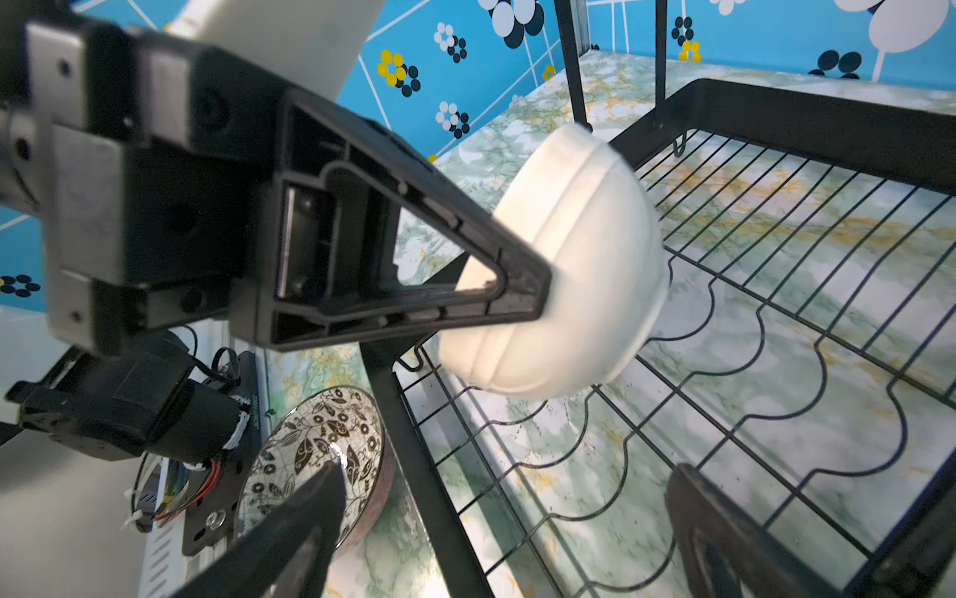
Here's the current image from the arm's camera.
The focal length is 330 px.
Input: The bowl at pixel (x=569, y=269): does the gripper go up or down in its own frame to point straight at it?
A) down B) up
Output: B
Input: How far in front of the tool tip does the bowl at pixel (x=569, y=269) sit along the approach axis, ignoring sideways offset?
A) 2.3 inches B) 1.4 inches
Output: B
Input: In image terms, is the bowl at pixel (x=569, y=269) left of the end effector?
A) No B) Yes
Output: A
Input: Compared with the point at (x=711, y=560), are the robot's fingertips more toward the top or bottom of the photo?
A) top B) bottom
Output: A
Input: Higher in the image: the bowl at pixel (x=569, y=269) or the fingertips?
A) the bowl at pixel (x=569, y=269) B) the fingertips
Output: A
